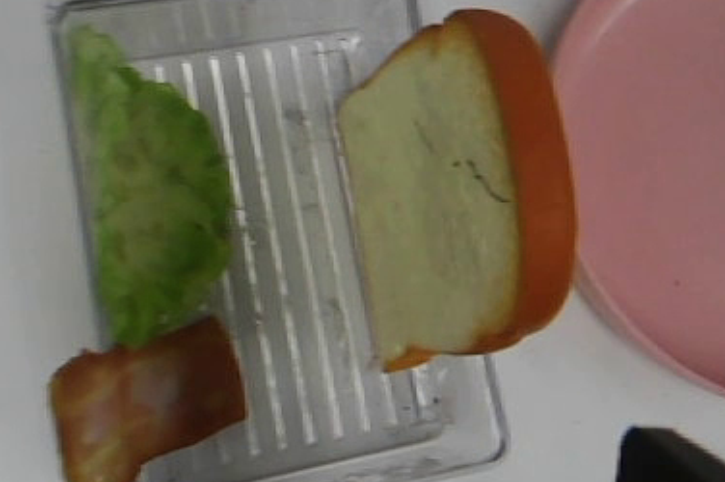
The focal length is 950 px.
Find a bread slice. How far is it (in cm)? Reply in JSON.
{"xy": [452, 132], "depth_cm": 28.5}
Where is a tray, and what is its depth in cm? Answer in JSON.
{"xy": [268, 35], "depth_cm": 39.3}
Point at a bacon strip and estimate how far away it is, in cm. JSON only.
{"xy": [101, 386], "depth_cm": 29.2}
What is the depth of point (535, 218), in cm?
25.3
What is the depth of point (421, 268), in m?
0.320
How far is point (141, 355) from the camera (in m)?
0.359
